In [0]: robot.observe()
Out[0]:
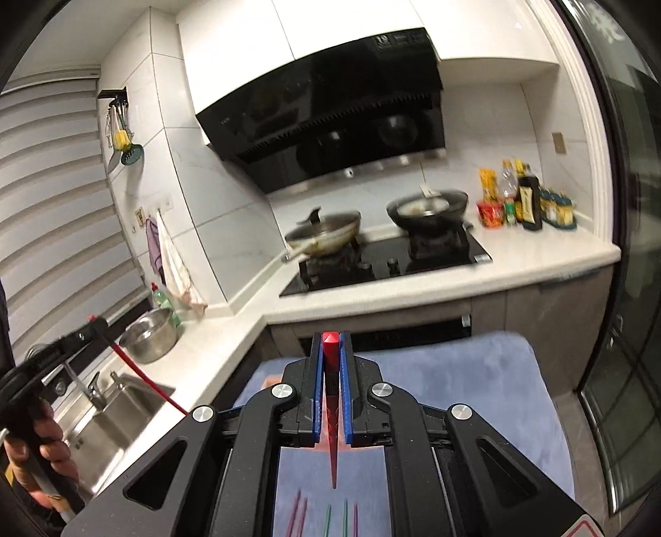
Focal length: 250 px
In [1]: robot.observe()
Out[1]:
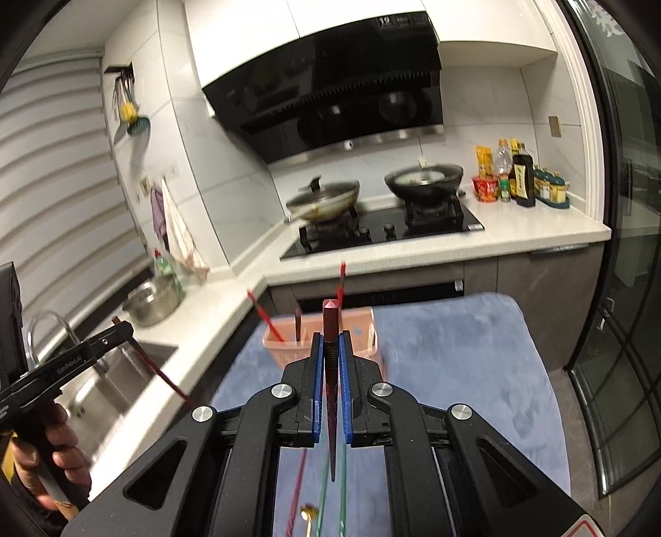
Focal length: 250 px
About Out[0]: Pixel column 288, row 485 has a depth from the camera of 13.0 inches.
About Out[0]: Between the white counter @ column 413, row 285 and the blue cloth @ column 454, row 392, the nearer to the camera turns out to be the blue cloth.
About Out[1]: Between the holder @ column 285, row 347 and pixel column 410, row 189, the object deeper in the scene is pixel column 410, row 189.
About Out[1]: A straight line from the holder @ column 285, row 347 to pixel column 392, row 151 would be 41.9 inches long.
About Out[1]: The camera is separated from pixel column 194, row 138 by 29.4 inches.
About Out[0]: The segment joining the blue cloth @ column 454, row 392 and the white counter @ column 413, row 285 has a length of 14.4 inches.
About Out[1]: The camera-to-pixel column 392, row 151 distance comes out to 43.2 inches.
